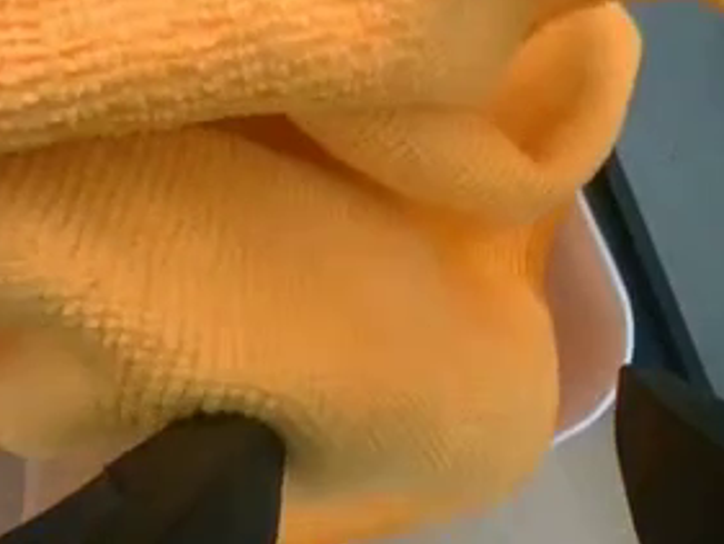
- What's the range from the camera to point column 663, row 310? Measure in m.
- 0.271 meters
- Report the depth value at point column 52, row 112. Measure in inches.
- 3.1 inches
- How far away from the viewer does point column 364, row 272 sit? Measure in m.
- 0.099 meters
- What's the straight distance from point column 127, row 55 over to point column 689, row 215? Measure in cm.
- 138.7 centimeters
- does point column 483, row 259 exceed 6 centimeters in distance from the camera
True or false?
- True
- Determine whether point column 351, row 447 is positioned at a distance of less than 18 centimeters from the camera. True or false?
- True
